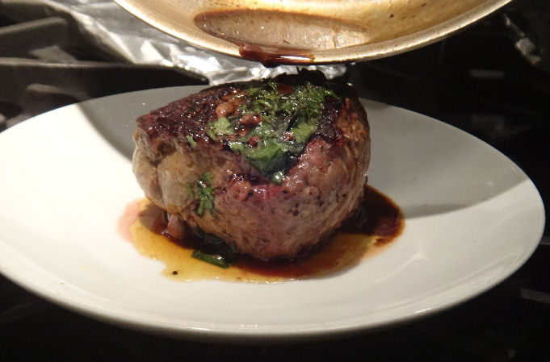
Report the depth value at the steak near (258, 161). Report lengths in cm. 29.9 cm
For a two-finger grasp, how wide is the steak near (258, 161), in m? 0.090 m
